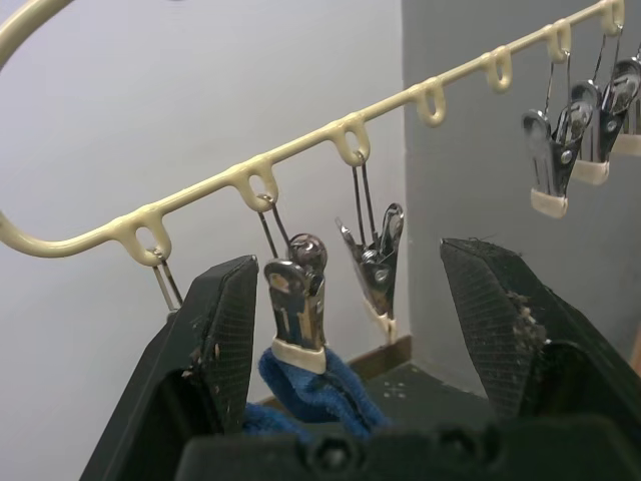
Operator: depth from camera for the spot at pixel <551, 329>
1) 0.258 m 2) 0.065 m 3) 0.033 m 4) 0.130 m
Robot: 2)
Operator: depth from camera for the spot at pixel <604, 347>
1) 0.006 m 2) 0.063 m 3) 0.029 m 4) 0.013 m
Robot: 2)
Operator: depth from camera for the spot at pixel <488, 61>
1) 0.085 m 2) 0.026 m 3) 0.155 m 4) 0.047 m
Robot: 3)
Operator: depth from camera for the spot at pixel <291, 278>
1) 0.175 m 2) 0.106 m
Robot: 2)
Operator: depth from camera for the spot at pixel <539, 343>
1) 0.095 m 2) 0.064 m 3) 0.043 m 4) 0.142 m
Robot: 2)
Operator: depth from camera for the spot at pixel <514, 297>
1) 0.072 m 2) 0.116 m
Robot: 1)
